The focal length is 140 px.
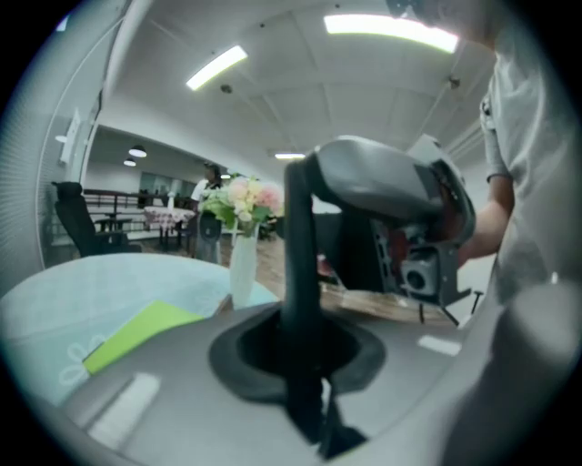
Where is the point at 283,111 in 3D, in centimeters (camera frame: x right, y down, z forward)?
(-24.3, -312.2, 284.3)

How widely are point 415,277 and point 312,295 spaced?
83mm

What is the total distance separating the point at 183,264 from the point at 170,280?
14.0cm

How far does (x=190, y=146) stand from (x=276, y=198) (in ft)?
12.570

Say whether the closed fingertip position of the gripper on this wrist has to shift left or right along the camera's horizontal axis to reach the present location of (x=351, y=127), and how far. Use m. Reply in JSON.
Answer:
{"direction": "right", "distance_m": 1.503}

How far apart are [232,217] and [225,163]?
14.024ft

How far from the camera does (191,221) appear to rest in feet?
6.805

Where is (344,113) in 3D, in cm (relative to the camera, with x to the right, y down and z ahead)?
(119.5, -278.2, 247.9)

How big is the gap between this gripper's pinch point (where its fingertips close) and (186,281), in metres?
0.500

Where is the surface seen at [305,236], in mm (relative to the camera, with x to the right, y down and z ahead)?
(7, 2, 79)

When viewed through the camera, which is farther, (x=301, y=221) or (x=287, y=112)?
(x=287, y=112)

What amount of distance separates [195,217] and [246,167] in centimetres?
299.6

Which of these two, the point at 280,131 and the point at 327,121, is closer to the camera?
the point at 327,121

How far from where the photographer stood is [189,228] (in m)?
2.090

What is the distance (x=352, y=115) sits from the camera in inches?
96.67

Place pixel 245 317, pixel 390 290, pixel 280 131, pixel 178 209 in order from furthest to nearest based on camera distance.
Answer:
1. pixel 280 131
2. pixel 178 209
3. pixel 390 290
4. pixel 245 317

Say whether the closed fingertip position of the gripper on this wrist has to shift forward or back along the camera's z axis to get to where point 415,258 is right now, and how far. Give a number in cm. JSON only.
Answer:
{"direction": "back", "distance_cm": 2.9}

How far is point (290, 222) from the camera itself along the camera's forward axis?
82mm

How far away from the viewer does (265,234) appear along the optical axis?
4570 mm

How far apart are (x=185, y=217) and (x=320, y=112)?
375.7cm

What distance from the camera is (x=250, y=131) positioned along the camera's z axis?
3.809 metres

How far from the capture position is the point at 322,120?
2907 millimetres

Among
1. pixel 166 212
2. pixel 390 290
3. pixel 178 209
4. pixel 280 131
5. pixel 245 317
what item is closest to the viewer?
pixel 245 317

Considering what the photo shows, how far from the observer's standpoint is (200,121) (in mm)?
2402

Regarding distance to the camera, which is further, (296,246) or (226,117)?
(226,117)

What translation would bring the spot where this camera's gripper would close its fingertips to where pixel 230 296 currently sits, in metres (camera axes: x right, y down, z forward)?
(-0.100, 0.041, 0.073)

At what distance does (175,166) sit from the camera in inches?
120.89
